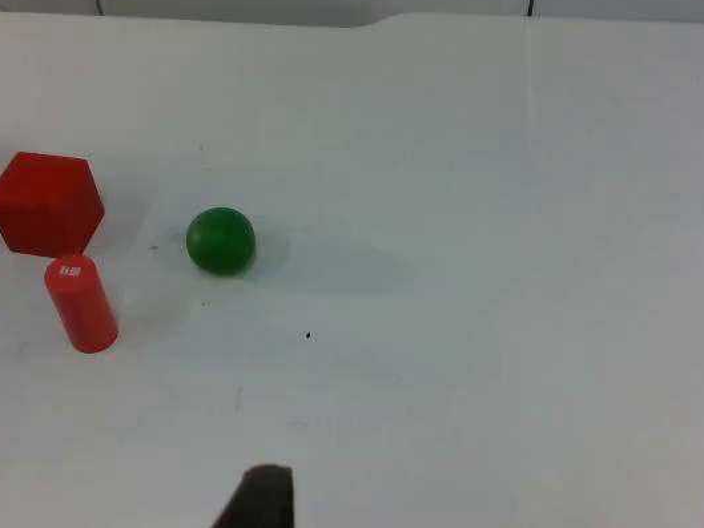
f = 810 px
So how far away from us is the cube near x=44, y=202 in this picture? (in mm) 504 mm
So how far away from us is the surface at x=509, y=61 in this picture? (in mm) 700 mm
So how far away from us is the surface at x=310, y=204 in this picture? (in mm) 579 mm
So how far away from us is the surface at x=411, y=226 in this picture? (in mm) 562 mm
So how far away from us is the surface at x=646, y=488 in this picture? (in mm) 425 mm
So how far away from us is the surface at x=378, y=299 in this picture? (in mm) 515 mm
